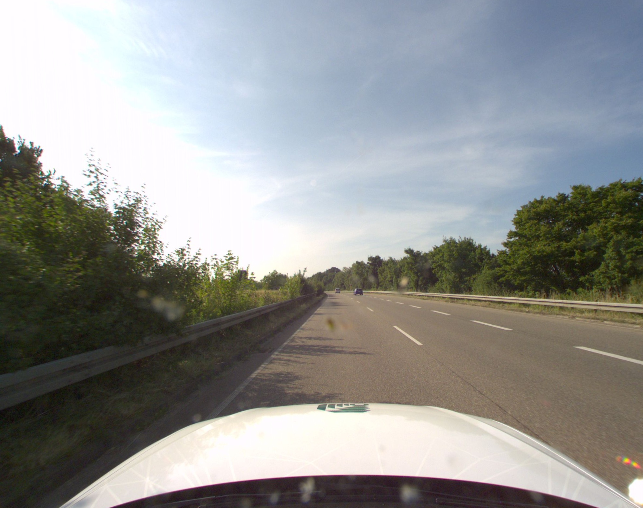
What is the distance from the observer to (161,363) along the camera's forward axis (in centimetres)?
554

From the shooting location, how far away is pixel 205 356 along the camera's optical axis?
6.25 m

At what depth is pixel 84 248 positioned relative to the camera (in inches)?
173

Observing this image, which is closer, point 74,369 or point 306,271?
point 74,369

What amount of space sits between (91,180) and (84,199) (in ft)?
2.15

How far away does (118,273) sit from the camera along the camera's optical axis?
4.17 metres

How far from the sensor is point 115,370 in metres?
4.34

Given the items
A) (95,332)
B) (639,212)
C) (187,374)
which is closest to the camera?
(95,332)

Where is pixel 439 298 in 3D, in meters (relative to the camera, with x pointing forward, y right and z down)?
(32.13, 12.41, 4.67)

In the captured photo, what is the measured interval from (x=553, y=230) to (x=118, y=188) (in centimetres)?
2882

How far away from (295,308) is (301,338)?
11056mm

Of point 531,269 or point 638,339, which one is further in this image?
point 531,269

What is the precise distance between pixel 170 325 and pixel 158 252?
4.58ft

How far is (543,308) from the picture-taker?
52.0ft

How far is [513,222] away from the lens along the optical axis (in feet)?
88.7

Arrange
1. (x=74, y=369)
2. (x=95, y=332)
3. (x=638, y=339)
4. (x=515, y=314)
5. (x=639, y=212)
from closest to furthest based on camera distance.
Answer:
(x=74, y=369) → (x=95, y=332) → (x=638, y=339) → (x=515, y=314) → (x=639, y=212)

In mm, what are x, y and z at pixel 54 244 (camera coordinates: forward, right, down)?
(4185, -3345, -90)

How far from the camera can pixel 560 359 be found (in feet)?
19.8

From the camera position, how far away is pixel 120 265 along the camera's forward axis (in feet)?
14.1

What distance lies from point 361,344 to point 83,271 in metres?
6.29

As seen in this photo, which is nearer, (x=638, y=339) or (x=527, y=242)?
(x=638, y=339)

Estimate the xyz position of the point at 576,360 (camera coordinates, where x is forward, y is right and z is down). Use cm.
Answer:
(595, 519, 213)

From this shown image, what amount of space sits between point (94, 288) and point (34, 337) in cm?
95
